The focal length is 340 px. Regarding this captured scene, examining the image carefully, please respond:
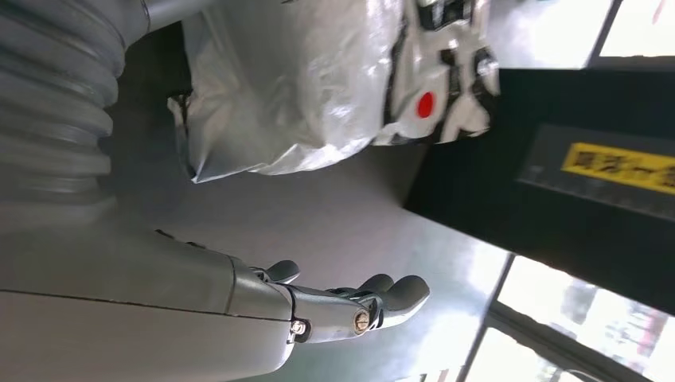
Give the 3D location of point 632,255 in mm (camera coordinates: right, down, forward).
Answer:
(179, 37, 206)

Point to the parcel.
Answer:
(318, 88)

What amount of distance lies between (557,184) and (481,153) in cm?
6.1

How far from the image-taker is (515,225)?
0.834 ft

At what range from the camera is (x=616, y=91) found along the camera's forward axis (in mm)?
230

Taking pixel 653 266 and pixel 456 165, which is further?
pixel 456 165

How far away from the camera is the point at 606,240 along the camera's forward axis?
21.6 centimetres

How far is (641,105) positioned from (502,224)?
11.5cm

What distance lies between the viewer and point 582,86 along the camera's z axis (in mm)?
244

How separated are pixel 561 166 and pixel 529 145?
0.03 metres

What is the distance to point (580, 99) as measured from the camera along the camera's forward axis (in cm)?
24.3

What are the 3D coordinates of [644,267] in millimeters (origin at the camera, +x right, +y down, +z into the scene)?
(182, 43, 201)

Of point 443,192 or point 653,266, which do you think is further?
point 443,192

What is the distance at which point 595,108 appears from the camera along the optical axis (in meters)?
0.24

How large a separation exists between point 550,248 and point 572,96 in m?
0.11

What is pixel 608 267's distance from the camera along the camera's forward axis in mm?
212

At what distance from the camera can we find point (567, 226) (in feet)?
0.76
